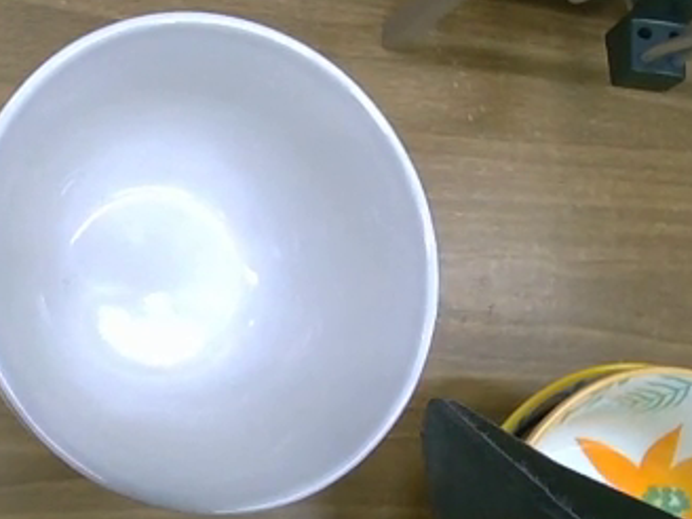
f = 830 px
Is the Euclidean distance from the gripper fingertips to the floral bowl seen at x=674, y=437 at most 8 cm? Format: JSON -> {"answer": false}
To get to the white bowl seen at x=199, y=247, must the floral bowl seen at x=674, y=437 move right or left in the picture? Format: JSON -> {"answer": "left"}
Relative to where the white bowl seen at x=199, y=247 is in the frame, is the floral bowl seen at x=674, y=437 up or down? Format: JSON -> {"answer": "down"}
